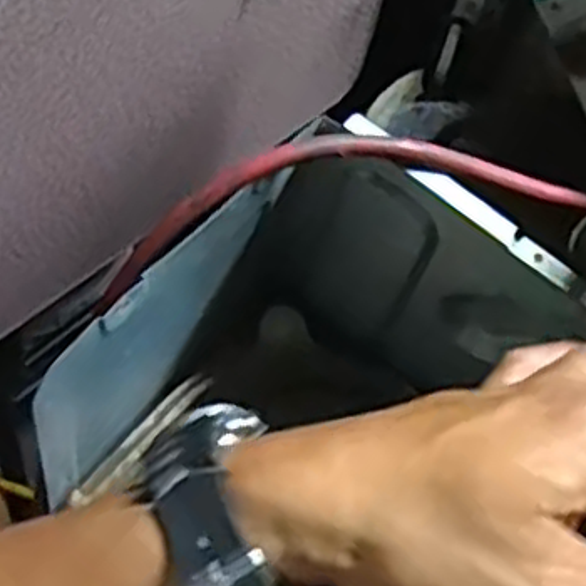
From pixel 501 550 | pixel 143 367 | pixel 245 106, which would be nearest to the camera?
pixel 501 550

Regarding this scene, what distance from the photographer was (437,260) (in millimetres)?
522

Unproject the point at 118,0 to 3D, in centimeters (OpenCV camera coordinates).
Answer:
(-11.7, -19.5, 63.4)

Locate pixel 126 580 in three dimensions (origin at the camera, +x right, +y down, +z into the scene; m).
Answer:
(-0.048, 0.080, 0.291)

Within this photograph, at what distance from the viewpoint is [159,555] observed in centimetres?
29.3

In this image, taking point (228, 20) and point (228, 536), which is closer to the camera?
point (228, 536)

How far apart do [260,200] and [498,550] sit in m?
0.26

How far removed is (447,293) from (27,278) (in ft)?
1.41

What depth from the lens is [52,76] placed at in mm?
646

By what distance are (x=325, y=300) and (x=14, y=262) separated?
1.001 ft

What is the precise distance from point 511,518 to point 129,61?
509 millimetres

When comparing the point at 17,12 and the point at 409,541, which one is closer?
the point at 409,541

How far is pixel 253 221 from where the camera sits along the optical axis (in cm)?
52.0

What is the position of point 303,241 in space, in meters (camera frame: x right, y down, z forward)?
(0.006, -0.031, 0.590)

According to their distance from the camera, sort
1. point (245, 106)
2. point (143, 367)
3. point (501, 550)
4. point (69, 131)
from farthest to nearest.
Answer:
point (245, 106) → point (69, 131) → point (143, 367) → point (501, 550)

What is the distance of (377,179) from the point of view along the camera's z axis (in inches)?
20.20

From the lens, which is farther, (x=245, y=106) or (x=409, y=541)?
(x=245, y=106)

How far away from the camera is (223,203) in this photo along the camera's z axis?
0.46 metres

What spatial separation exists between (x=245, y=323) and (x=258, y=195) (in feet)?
0.51

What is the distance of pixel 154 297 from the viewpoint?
465 mm

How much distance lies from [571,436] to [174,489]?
0.377 ft

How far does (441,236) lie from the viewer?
505mm

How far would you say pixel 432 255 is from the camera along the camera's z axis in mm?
520
